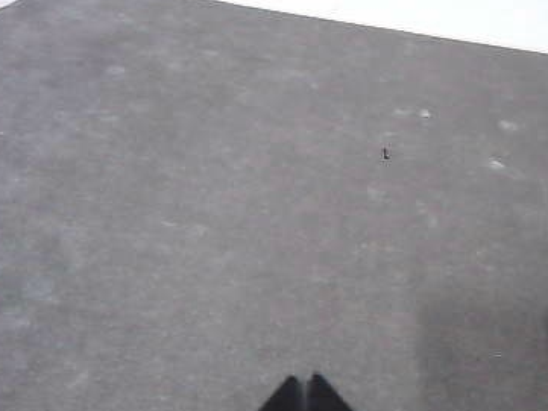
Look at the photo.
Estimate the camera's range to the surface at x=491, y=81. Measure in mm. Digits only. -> 622
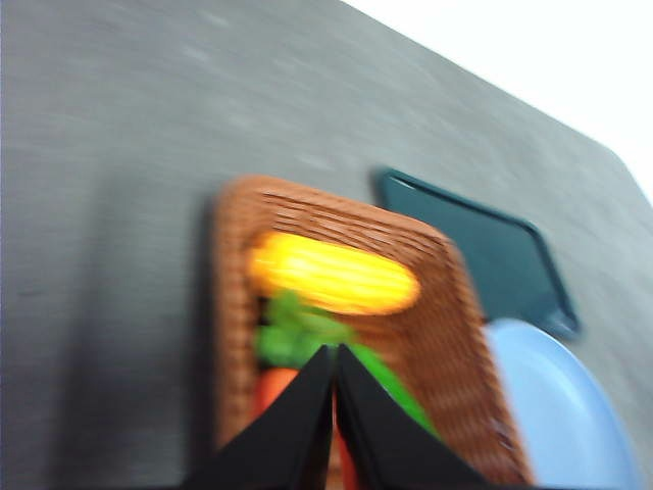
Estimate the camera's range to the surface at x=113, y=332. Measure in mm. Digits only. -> 258
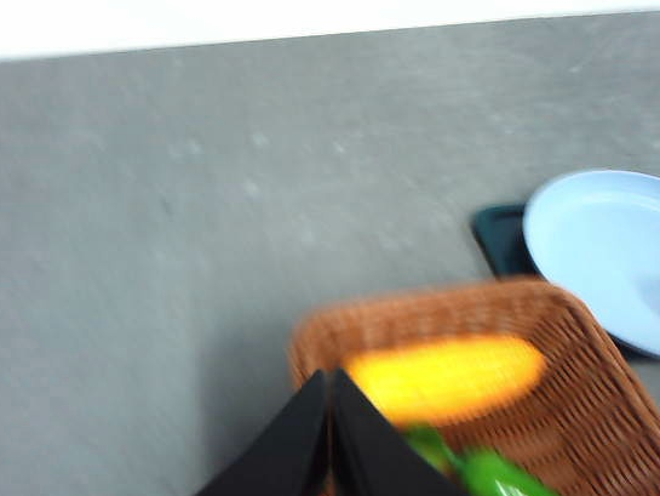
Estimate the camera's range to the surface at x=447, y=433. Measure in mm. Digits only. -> 353
